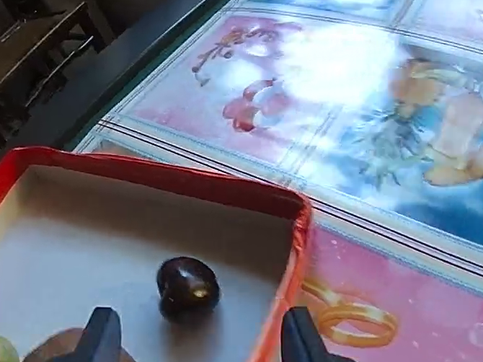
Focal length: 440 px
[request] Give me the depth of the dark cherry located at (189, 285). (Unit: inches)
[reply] 6.7 inches.
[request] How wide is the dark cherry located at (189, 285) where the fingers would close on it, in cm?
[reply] 2.4 centimeters.
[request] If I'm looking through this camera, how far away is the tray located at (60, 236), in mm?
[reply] 238 millimeters.
